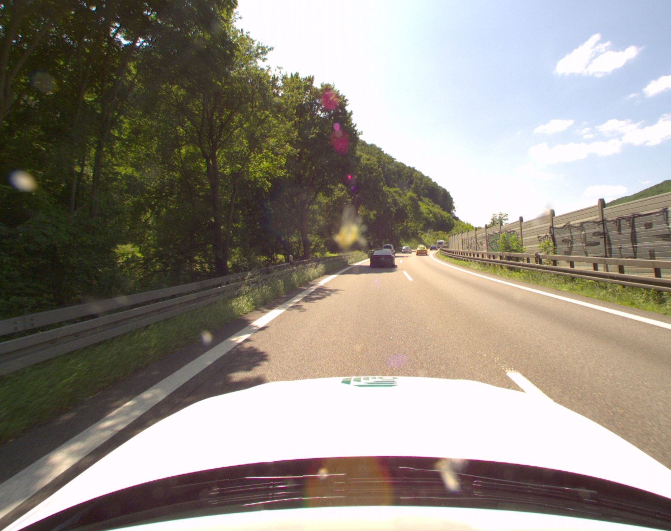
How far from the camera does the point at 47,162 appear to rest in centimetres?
869

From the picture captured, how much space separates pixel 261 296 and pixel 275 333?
3561 mm

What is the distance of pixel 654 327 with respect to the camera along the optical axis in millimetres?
6058

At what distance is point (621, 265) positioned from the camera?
970 cm

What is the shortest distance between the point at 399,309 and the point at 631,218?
9.42 metres

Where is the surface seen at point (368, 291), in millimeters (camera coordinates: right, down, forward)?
(1199, 880, 12032)

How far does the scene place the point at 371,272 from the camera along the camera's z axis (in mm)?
21085

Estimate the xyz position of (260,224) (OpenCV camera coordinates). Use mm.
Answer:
(-6504, -3646, 31613)

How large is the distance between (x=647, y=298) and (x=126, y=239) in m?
13.9

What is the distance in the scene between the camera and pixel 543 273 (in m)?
13.7

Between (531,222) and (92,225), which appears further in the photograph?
(531,222)

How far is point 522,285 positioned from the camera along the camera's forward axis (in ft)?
43.7

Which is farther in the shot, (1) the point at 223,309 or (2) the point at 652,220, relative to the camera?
(2) the point at 652,220

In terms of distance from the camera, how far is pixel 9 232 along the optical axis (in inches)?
240

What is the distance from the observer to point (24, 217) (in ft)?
28.0

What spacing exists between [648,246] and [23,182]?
17.3m

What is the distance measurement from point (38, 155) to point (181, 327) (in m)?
6.84

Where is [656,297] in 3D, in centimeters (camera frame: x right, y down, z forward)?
(800, 78, 803)

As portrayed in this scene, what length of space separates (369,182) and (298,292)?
147 ft

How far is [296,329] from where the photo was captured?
262 inches

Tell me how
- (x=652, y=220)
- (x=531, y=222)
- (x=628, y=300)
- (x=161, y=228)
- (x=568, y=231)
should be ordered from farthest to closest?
(x=161, y=228)
(x=531, y=222)
(x=568, y=231)
(x=652, y=220)
(x=628, y=300)

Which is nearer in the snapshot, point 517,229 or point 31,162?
point 31,162

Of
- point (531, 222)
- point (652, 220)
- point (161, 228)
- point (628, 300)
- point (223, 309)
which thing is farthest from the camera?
point (161, 228)
